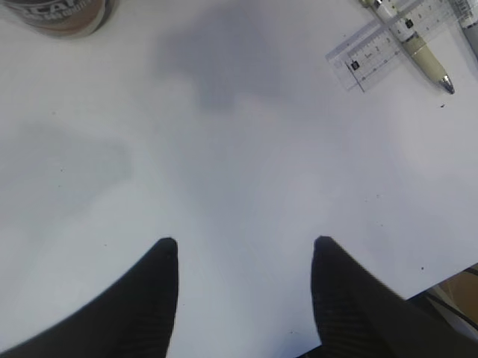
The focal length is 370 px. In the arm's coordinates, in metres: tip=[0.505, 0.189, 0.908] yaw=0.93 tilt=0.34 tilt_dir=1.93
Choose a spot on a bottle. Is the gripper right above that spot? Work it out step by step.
Bottle: at (54, 18)
Going straight down, the gripper lands at: (206, 196)
Error right in the image ~ -0.081 m
Error up in the image ~ 0.100 m
Image right, in the arm's axes = (cos(yaw), sin(yaw)) = (cos(0.93), sin(0.93)) = (0.598, 0.802)
Image up, in the arm's axes = (-sin(yaw), cos(yaw)) = (-0.802, 0.598)
Move = error right * image right + error up * image up = -0.081 * (0.598, 0.802) + 0.100 * (-0.802, 0.598) = (-0.129, -0.005) m
New position = tip + move = (0.505, 0.189) + (-0.129, -0.005) = (0.376, 0.184) m
Length of the move = sqrt((-0.129)**2 + (-0.005)**2) = 0.129 m
Lined up (within 0.02 m)? 0.129 >= 0.02, so no
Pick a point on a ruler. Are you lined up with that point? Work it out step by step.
Ruler: at (364, 59)
Going straight down, the gripper lands at: (206, 196)
Error right in the image ~ 0.113 m
Error up in the image ~ 0.097 m
Image right, in the arm's axes = (cos(yaw), sin(yaw)) = (cos(0.93), sin(0.93)) = (0.598, 0.802)
Image up, in the arm's axes = (-sin(yaw), cos(yaw)) = (-0.802, 0.598)
Move = error right * image right + error up * image up = 0.113 * (0.598, 0.802) + 0.097 * (-0.802, 0.598) = (-0.010, 0.149) m
New position = tip + move = (0.505, 0.189) + (-0.010, 0.149) = (0.495, 0.338) m
Length of the move = sqrt((-0.010)**2 + 0.149**2) = 0.149 m
Lined up (within 0.02 m)? 0.149 >= 0.02, so no
